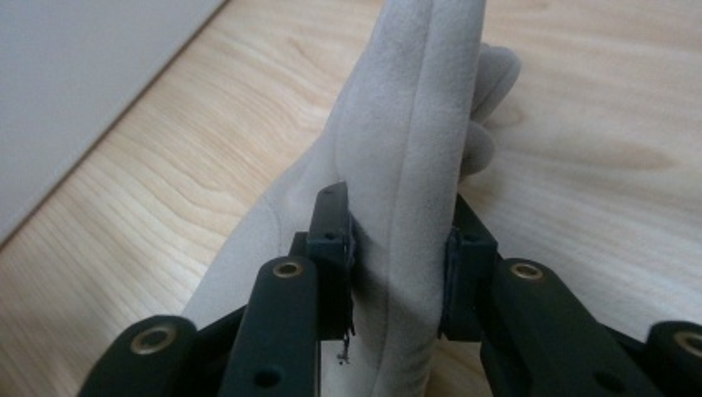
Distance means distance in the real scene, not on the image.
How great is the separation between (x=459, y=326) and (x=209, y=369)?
0.052 meters

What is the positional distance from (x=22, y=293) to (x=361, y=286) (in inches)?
7.95

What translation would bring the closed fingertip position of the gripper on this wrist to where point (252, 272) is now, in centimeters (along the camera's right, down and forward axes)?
(-4.7, 2.3, 2.9)

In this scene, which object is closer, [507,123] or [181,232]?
[507,123]

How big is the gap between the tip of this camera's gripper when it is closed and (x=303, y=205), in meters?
0.045

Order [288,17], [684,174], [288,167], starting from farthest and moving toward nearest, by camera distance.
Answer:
[288,17], [288,167], [684,174]

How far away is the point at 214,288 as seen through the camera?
14.5 cm

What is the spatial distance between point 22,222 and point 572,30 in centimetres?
30.8

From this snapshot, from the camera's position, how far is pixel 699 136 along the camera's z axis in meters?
0.126

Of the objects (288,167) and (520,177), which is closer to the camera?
(520,177)

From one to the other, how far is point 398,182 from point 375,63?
29mm

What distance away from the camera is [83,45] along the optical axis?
195 millimetres

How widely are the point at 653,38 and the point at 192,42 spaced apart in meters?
0.251

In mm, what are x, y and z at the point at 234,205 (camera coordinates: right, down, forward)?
(-56, 4, 172)

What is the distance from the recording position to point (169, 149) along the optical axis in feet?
0.663

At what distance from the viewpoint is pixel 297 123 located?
0.601 feet

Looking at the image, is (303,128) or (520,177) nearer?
(520,177)

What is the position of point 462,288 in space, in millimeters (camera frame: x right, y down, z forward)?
(24, 20, 78)

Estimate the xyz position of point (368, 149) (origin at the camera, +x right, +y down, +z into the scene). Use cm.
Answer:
(0.4, -1.2, 8.7)

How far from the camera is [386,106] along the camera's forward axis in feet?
0.275

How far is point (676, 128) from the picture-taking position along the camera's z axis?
0.129m

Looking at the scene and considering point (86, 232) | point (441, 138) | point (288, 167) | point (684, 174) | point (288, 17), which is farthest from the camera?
point (288, 17)

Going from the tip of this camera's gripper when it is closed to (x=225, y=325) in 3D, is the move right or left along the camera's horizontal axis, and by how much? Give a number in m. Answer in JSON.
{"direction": "left", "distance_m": 0.032}

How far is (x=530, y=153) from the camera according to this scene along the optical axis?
0.460 feet

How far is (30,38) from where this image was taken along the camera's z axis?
178 mm

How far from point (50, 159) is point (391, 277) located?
0.222 metres

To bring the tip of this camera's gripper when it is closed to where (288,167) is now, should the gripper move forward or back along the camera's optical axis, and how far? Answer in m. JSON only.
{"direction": "forward", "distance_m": 0.057}
